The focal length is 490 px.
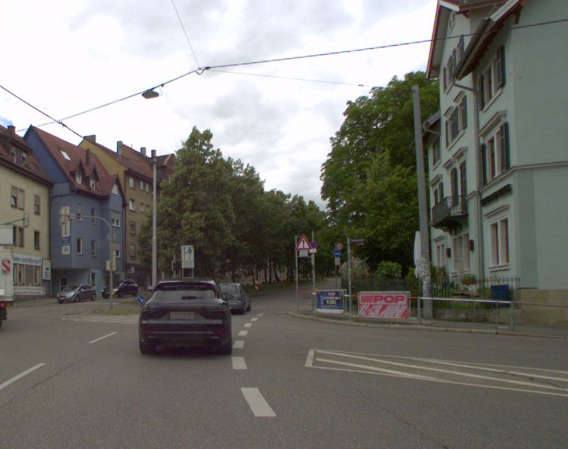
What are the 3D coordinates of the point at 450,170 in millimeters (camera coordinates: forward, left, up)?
(30243, -8312, 2728)

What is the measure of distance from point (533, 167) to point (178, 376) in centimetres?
1709

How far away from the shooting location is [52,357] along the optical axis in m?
8.97

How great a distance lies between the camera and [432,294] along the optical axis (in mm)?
20902

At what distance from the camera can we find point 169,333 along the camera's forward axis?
907 cm

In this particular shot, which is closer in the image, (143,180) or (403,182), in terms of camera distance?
(403,182)

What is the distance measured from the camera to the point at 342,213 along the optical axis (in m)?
42.4

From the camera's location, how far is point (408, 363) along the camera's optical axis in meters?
9.98

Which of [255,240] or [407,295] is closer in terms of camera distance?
[407,295]

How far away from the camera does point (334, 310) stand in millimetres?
20688

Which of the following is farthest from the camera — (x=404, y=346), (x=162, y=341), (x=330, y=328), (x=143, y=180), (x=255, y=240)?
(x=143, y=180)

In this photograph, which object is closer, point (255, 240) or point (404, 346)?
point (404, 346)

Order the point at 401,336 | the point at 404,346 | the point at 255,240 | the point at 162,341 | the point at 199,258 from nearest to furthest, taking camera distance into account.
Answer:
the point at 162,341 → the point at 404,346 → the point at 401,336 → the point at 199,258 → the point at 255,240

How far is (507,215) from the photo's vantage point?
72.4 ft

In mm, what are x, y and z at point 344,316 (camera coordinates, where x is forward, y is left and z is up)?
(21493, -2231, -3844)

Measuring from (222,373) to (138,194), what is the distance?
51.9 m

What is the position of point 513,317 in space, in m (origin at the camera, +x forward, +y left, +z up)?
(20.11, -7.76, -3.42)

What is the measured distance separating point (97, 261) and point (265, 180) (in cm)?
1888

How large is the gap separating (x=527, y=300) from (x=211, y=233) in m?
20.0

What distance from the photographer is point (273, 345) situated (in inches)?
479

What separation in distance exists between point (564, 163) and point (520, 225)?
94.7 inches

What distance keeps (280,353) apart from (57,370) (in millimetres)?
4820

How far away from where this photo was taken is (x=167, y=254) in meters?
33.7
